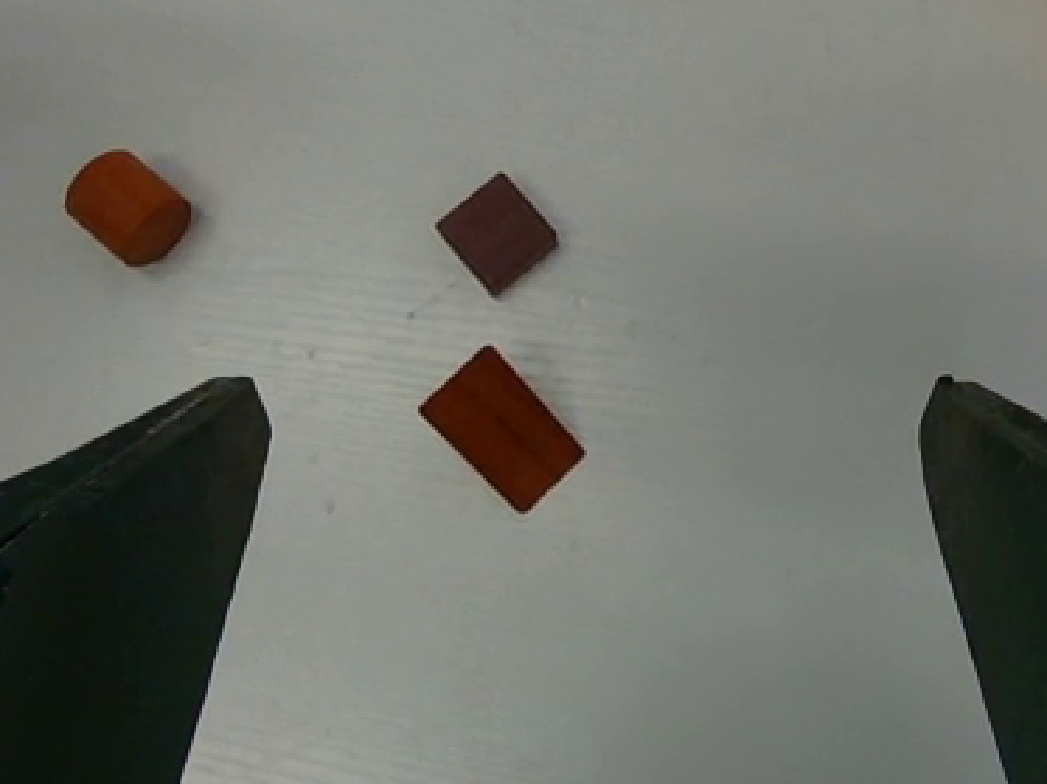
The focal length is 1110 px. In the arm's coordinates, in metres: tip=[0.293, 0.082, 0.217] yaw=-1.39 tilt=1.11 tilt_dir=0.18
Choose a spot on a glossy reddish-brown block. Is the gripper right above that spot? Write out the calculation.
Glossy reddish-brown block: pixel (492, 420)
Where the gripper would land: (596, 485)
Gap right in the picture ≈ -0.032 m
Gap up in the picture ≈ 0.018 m
Picture right, in the arm's axes = (cos(yaw), sin(yaw)) = (cos(-1.39), sin(-1.39)) = (0.180, -0.984)
Picture up, in the arm's axes = (-sin(yaw), cos(yaw)) = (0.984, 0.180)
Move = gap right * picture right + gap up * picture up = -0.032 * (0.180, -0.984) + 0.018 * (0.984, 0.180) = (0.012, 0.035) m
Goal = tip + move = (0.293, 0.082) + (0.012, 0.035) = (0.305, 0.117) m
Distance to move = sqrt(0.012^2 + 0.035^2) = 0.037 m
Lined up (within 0.02 m)? 0.037 >= 0.02, so no
